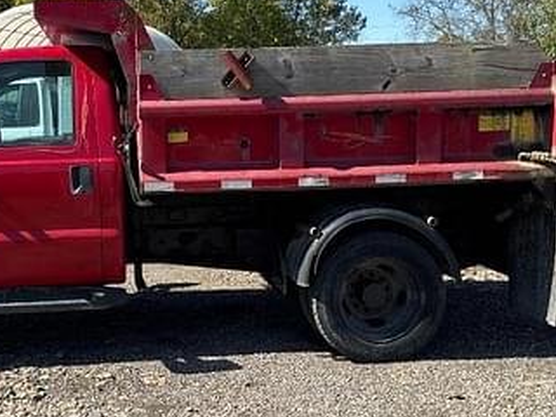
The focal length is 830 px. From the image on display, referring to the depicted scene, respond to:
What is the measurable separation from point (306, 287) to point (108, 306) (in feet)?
4.46

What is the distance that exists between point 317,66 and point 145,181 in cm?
139

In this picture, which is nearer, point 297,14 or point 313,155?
point 313,155

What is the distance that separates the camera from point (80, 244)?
18.0 feet

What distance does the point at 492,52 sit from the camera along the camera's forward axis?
582 centimetres

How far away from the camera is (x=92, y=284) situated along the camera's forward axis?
18.4 feet

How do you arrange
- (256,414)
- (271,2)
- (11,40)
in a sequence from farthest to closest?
(271,2) > (11,40) > (256,414)

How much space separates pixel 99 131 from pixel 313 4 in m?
23.5

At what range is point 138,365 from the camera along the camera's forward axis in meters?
5.67

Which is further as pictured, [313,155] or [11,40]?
[11,40]

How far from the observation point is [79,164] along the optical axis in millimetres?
5426

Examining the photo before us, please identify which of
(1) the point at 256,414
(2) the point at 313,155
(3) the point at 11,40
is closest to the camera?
(1) the point at 256,414

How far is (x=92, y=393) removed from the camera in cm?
512

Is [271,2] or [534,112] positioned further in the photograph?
[271,2]

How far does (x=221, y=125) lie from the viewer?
18.3 feet

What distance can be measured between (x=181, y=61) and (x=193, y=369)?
81.9 inches

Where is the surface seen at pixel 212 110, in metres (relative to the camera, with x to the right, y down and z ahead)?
(-0.43, -0.65, 5.46)

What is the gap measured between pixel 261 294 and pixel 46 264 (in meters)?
2.79

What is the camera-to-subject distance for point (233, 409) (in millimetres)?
4924

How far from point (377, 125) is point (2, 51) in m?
2.62

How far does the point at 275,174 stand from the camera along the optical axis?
561cm

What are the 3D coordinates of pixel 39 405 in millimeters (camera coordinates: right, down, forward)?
(-1440, 1194, 4880)

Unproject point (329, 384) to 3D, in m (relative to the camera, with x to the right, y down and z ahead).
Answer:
(0.32, 1.13, 5.40)
